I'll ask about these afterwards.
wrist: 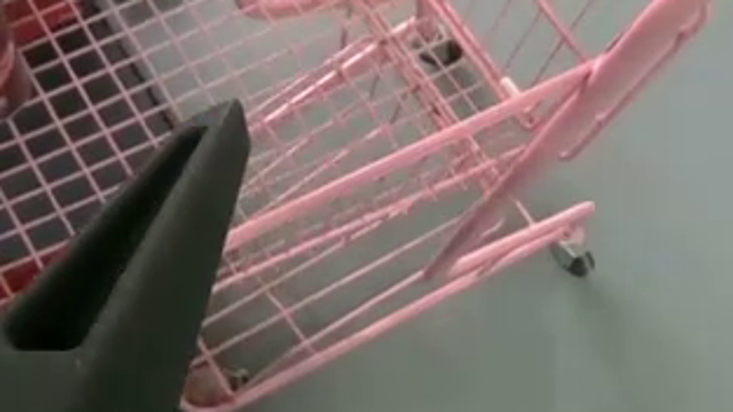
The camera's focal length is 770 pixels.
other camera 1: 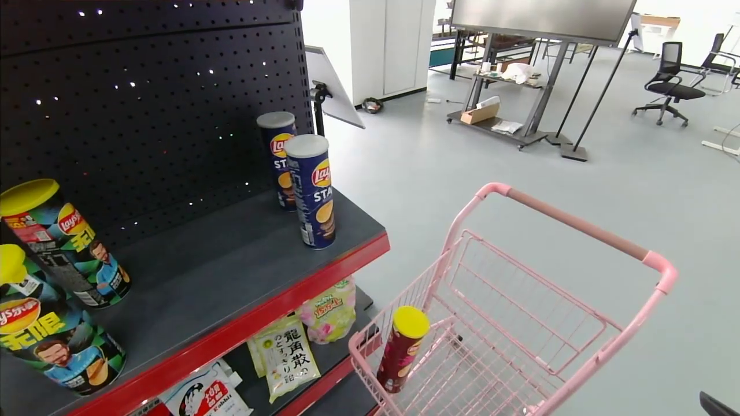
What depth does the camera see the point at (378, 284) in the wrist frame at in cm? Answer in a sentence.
I'd estimate 110.7 cm.
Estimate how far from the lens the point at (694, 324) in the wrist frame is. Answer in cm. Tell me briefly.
113.9 cm or so.
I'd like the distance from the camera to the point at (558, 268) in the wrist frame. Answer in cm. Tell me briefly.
Roughly 115.9 cm from the viewpoint.
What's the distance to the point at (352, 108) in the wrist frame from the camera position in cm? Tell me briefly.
Somewhere near 109.6 cm.
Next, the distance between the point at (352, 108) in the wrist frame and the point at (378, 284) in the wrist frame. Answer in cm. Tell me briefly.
About 25.2 cm apart.
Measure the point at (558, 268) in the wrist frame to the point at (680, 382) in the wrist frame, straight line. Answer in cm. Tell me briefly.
Straight line: 24.7 cm.
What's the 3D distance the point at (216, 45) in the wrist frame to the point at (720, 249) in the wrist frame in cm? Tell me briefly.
Just about 85.7 cm.
